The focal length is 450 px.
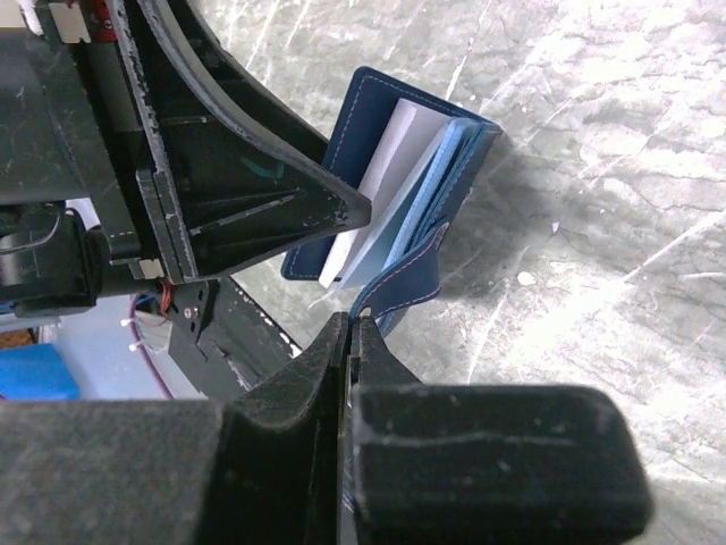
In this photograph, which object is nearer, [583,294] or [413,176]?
[413,176]

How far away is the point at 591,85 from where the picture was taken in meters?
0.194

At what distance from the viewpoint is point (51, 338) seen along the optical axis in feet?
2.350

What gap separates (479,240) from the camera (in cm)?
23.4

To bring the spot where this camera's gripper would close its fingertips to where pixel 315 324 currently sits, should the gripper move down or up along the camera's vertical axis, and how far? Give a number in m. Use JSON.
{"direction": "down", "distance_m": 0.022}

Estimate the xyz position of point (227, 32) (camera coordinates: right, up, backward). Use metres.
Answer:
(-0.116, 0.190, -0.356)

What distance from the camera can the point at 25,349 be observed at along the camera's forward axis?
68.5 centimetres

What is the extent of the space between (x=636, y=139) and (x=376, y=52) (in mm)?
154

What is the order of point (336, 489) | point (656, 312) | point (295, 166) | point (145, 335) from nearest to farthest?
1. point (336, 489)
2. point (295, 166)
3. point (656, 312)
4. point (145, 335)

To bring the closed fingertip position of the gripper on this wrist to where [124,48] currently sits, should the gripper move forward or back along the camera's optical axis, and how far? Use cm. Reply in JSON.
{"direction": "back", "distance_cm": 2.2}

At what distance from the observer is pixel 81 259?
14.33 inches

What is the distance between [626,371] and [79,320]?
679 millimetres

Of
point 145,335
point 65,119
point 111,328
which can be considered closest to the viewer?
point 65,119

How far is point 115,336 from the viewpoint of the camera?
54.6cm

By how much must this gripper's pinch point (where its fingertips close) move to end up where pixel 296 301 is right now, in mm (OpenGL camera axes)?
(-52, -7, -179)

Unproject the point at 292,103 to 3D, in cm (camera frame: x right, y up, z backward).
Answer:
(-5.6, 11.7, -31.5)

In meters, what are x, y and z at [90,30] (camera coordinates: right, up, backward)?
(-0.078, 0.067, -0.123)

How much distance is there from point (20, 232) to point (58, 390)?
1.334ft

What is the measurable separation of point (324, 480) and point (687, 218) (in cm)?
18.3

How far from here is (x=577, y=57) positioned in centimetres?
19.6

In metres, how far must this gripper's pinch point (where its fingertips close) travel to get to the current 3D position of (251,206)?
0.061

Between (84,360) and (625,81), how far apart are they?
2.317 ft

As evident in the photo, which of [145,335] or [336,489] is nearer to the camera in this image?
[336,489]

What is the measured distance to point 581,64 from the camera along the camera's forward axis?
0.642 feet

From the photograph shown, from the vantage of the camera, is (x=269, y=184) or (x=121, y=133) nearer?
(x=121, y=133)

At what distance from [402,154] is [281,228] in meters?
0.056

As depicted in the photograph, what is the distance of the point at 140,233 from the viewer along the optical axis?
15.8 cm
